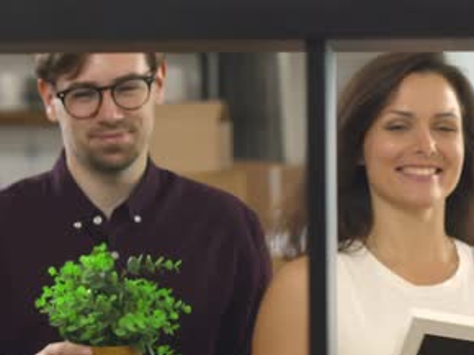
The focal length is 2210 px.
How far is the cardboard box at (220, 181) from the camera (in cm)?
465.9
